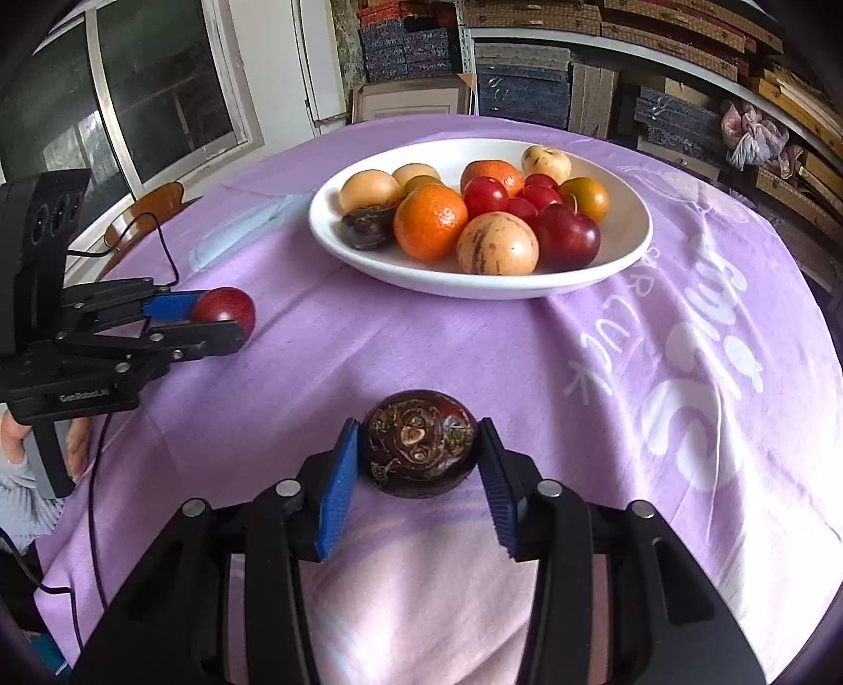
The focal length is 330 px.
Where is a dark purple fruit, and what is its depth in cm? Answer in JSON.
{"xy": [417, 452], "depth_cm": 9.9}
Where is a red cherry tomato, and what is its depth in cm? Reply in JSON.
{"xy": [484, 196], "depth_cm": 16.7}
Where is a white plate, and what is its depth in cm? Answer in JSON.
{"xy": [627, 224], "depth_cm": 18.0}
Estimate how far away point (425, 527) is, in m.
0.107
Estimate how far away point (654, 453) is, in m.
0.109
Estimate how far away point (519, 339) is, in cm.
15.9
